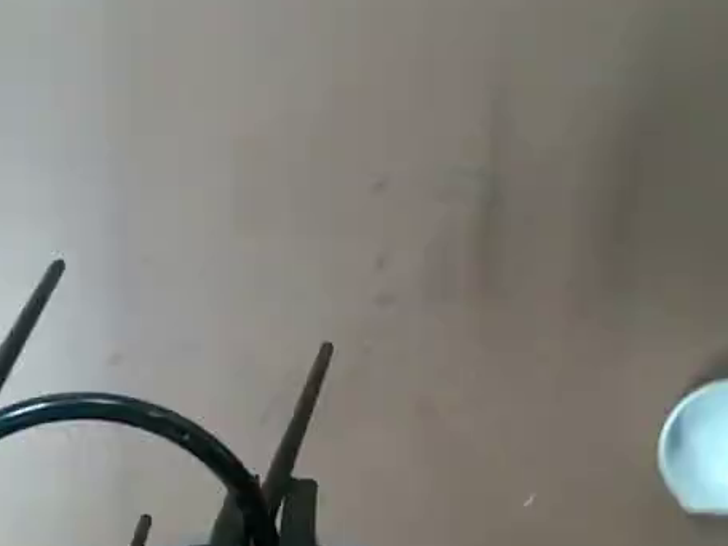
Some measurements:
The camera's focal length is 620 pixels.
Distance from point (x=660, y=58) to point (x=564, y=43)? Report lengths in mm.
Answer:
44
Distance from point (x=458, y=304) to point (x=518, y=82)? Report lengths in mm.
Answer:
110
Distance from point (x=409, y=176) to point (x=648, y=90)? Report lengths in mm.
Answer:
117
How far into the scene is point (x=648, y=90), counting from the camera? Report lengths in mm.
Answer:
303
